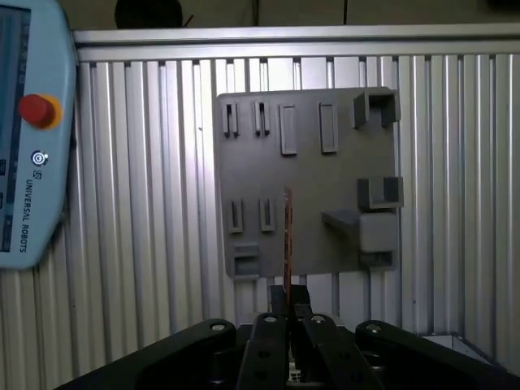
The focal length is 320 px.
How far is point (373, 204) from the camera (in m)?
0.345
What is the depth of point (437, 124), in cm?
38.6
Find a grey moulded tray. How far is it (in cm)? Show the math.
Location: (320, 142)
Edges: (305, 91), (314, 273)
Apparent span = √((314 − 305)² + (273 − 91)²) = 182 px
Real span ≈ 21.4 cm
Depth = focal length × real span ÷ apparent span = 320 × 21.4 ÷ 182 = 37.6 cm
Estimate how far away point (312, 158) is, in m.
0.373
